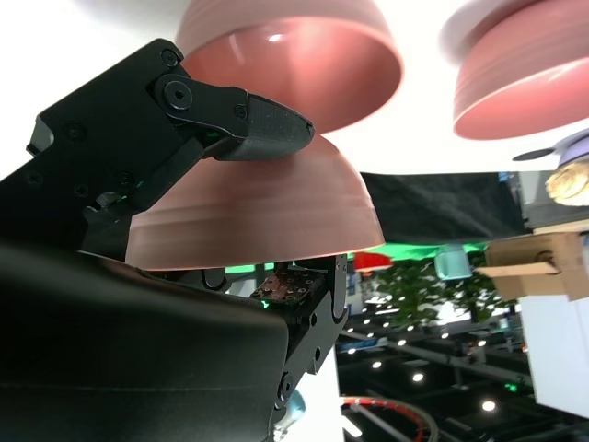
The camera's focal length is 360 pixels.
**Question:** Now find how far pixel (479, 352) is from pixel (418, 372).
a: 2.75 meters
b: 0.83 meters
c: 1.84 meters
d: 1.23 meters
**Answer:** b

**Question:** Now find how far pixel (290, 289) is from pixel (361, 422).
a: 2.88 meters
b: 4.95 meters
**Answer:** b

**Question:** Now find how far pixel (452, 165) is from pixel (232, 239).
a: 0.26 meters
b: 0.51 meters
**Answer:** b

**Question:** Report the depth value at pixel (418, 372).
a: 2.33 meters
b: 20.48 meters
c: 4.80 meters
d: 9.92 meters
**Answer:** c

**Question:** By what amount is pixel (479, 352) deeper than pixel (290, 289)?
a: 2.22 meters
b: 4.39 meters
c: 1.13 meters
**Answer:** b

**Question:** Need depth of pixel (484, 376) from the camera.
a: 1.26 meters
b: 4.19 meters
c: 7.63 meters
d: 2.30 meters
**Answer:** b

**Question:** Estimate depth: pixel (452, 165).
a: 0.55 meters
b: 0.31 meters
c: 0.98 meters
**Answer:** a

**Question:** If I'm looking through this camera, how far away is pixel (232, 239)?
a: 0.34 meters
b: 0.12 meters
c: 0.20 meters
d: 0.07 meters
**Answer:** b

